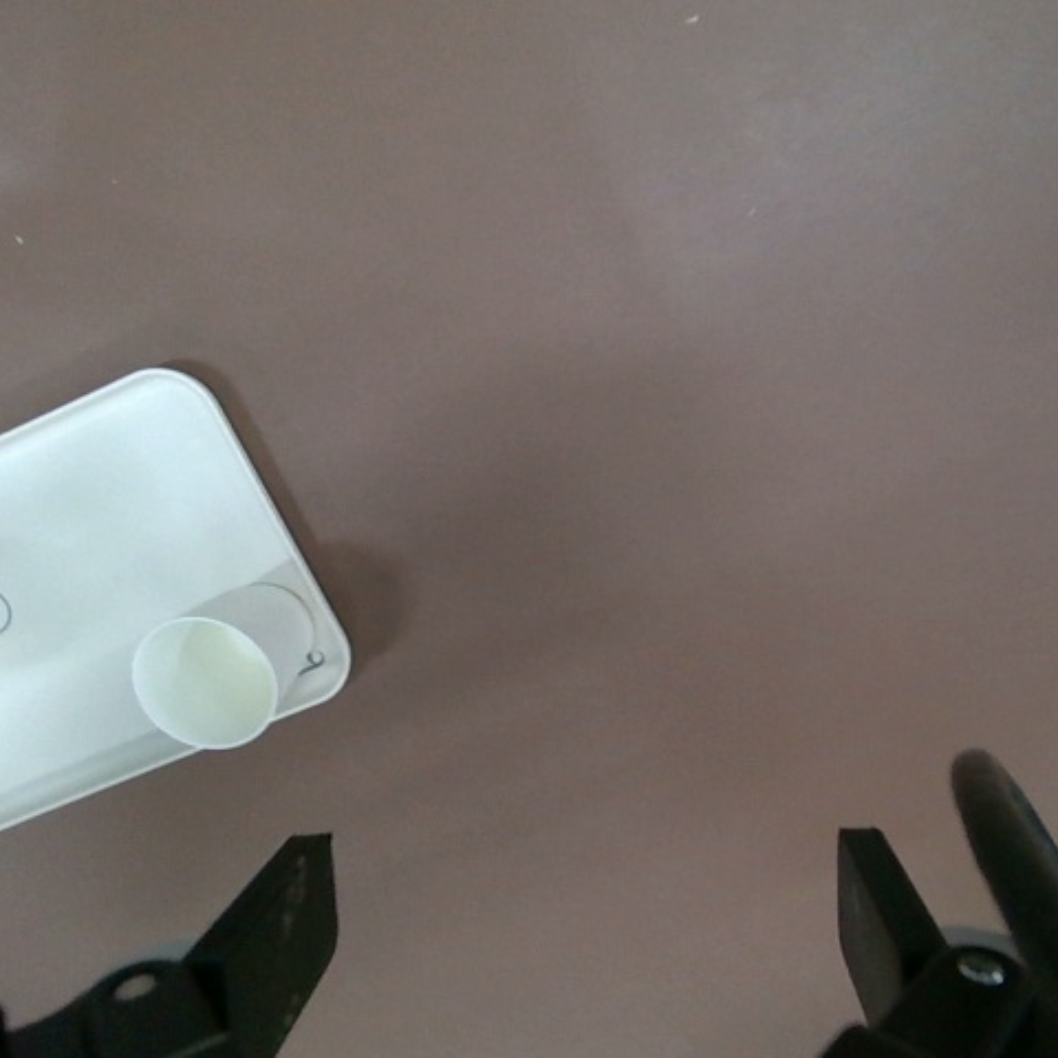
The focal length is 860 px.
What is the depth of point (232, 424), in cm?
49.1
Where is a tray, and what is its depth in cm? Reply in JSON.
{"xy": [120, 508], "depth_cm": 49.8}
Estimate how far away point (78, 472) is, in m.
0.49
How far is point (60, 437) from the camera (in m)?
0.49
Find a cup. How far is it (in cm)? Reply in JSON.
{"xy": [212, 671], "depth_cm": 49.6}
